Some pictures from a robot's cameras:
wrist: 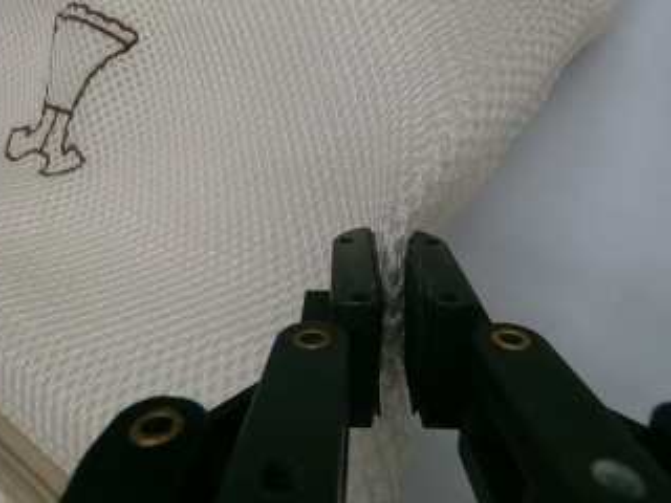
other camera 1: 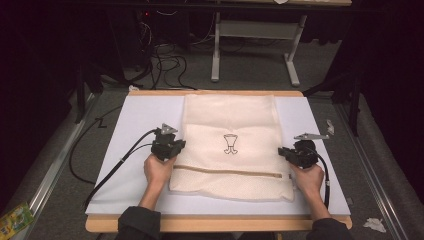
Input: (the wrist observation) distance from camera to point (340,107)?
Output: Its depth is about 151 mm.
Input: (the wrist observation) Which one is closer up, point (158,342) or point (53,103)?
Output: That would be point (158,342).
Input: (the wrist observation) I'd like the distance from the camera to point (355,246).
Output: Its depth is about 98 mm.
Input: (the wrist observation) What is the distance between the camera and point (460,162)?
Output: 110 mm.
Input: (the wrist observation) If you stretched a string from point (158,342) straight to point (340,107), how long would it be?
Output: About 92 mm apart.
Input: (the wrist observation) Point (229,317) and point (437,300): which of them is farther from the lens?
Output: I'd go with point (229,317).
